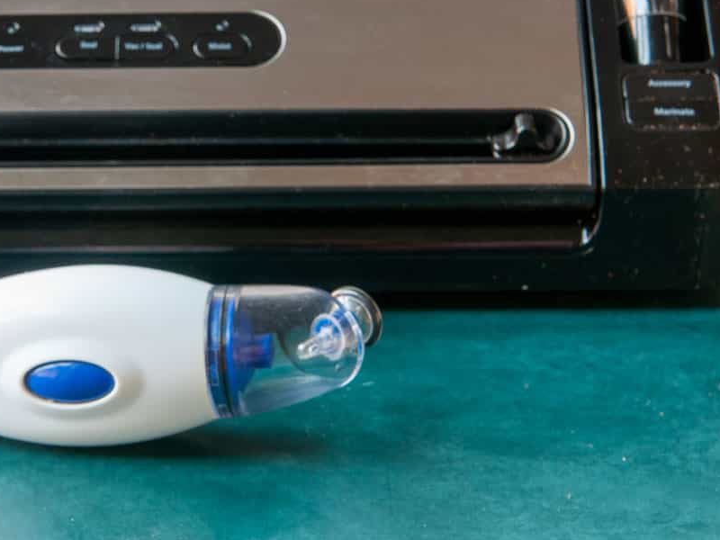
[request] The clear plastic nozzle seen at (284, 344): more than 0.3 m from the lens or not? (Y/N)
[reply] Y.
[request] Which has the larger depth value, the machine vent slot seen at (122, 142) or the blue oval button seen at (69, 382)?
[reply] The machine vent slot.
